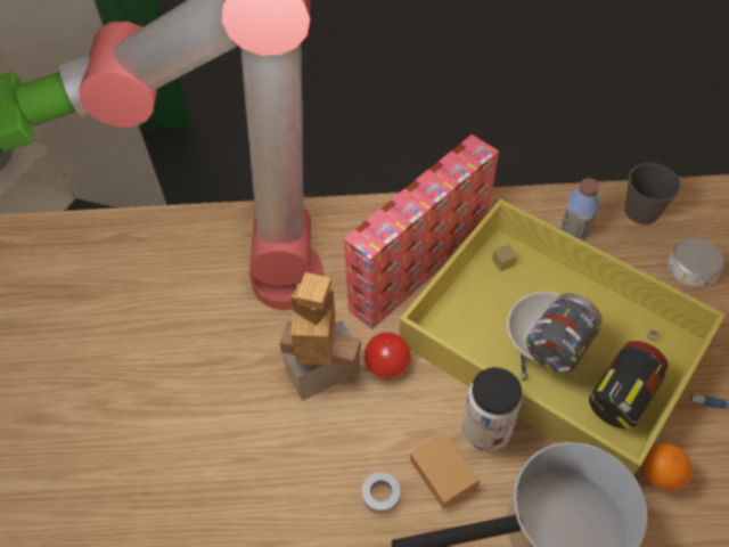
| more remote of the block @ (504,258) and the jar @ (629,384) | the block |
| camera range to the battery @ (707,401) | 1167 mm |
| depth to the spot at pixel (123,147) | 2088 mm |
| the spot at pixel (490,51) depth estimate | 2732 mm |
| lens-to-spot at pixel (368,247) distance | 1116 mm |
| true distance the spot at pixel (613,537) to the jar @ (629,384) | 213 mm |
